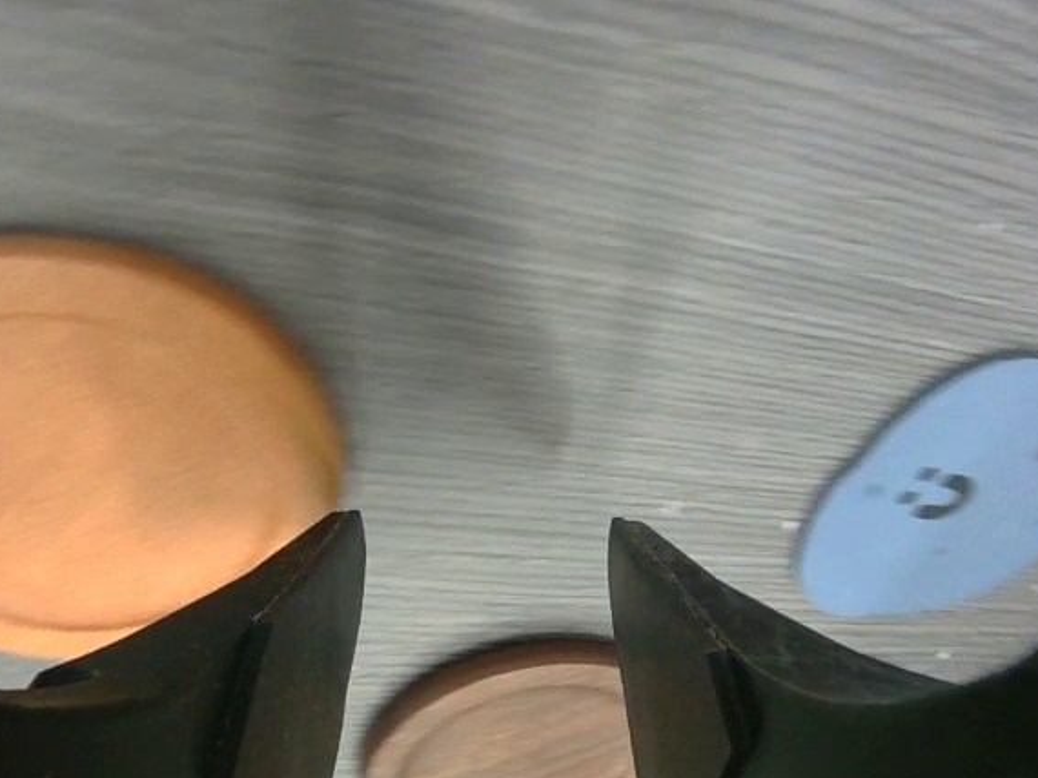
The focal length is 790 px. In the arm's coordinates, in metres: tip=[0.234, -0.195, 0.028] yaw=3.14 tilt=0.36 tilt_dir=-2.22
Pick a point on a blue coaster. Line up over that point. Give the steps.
Blue coaster: at (993, 463)
Where the gripper would land: (462, 481)
Error right in the image: about 0.132 m
Error up in the image: about -0.014 m, ignoring height (the point only appears above the landing spot because of the viewpoint)
Image right, in the arm's axes = (cos(yaw), sin(yaw)) = (cos(3.14), sin(3.14)) = (-1.000, 0.002)
Image up, in the arm's axes = (-sin(yaw), cos(yaw)) = (-0.002, -1.000)
Move = error right * image right + error up * image up = 0.132 * (-1.000, 0.002) + (-0.014) * (-0.002, -1.000) = (-0.132, 0.014) m
Goal = tip + move = (0.234, -0.195) + (-0.132, 0.014) = (0.102, -0.181) m
Length of the move = sqrt((-0.132)^2 + 0.014^2) = 0.133 m
Lined up before the move (within 0.02 m)? 0.133 >= 0.02, so no
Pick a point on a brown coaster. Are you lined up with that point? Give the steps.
Brown coaster: at (55, 445)
Where the gripper would land: (462, 481)
Error right in the image: about -0.071 m
Error up in the image: about 0.023 m
Image right, in the arm's axes = (cos(yaw), sin(yaw)) = (cos(3.14), sin(3.14)) = (-1.000, 0.002)
Image up, in the arm's axes = (-sin(yaw), cos(yaw)) = (-0.002, -1.000)
Move = error right * image right + error up * image up = -0.071 * (-1.000, 0.002) + 0.023 * (-0.002, -1.000) = (0.071, -0.023) m
Goal = tip + move = (0.234, -0.195) + (0.071, -0.023) = (0.305, -0.218) m
Length of the move = sqrt(0.071^2 + (-0.023)^2) = 0.075 m
Lined up (within 0.02 m)? 0.075 >= 0.02, so no
